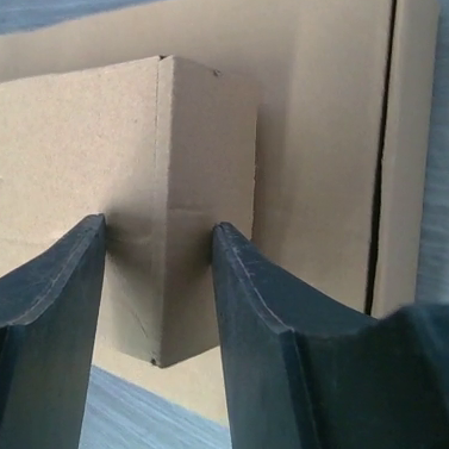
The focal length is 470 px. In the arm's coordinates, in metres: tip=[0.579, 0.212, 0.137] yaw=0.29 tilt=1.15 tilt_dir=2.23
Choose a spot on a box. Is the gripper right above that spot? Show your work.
Box: pixel (145, 142)
Where the gripper would land: (156, 228)
Error right in the picture ≈ 0.005 m, ignoring height (the point only appears left of the landing spot because of the viewpoint)
Error up in the picture ≈ 0.026 m
Picture right, in the arm's axes = (cos(yaw), sin(yaw)) = (cos(0.29), sin(0.29)) = (0.958, 0.286)
Picture up, in the arm's axes = (-sin(yaw), cos(yaw)) = (-0.286, 0.958)
Move = error right × picture right + error up × picture up = 0.005 × (0.958, 0.286) + 0.026 × (-0.286, 0.958) = (-0.003, 0.026) m
Target = tip + move = (0.579, 0.212) + (-0.003, 0.026) = (0.576, 0.238) m
Length of the move = √((-0.003)² + 0.026²) = 0.026 m
Lined up (within 0.02 m)? 0.026 ≥ 0.02, so no
